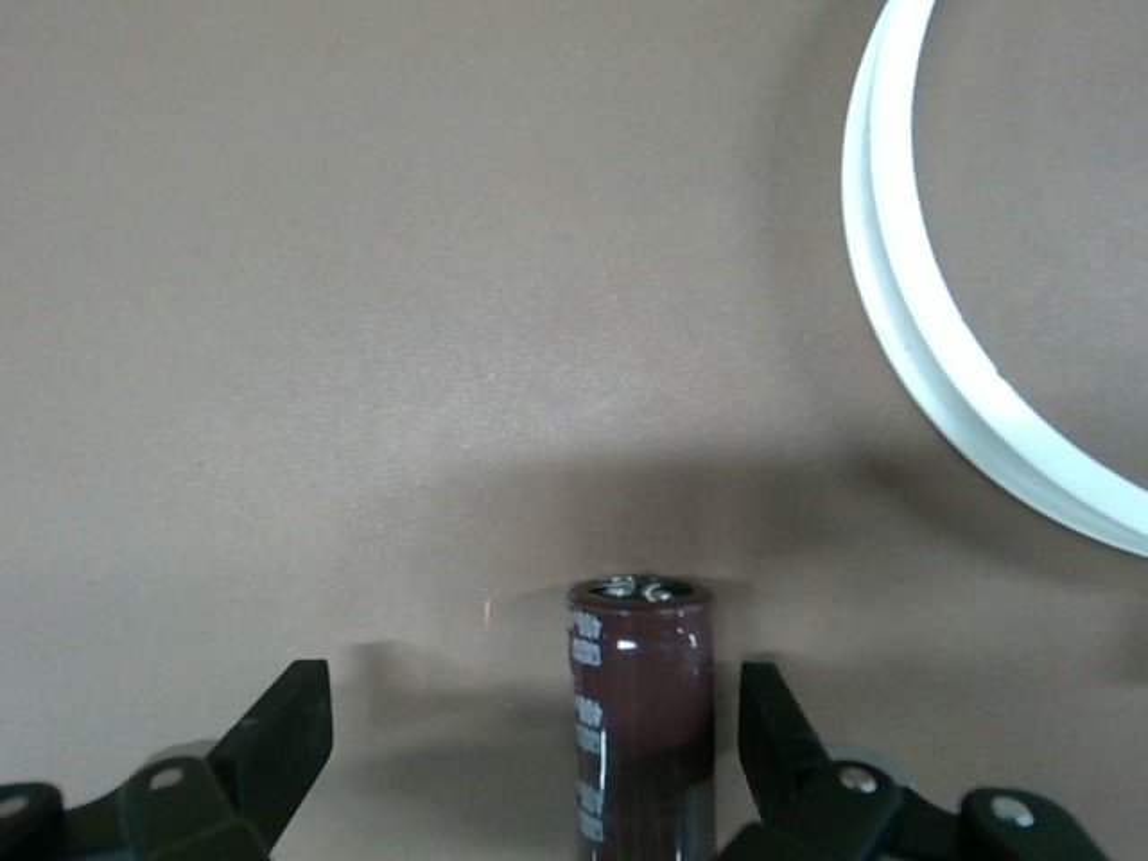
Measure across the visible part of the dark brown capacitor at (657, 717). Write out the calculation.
Physical size ≈ 2.7 cm
Edges: (574, 717), (714, 717)
Apparent size = 714 − 574 = 140 px
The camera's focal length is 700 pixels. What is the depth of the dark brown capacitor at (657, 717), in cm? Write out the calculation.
Depth = focal length × physical size / apparent size = 700 × 2.7 / 140 = 13.5 cm
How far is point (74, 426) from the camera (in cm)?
17.0
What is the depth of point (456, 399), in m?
0.160
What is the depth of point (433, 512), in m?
0.160
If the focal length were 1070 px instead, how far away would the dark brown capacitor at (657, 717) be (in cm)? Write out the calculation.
Depth = focal length × physical size / apparent size = 1070 × 2.7 / 140 = 20.6 cm
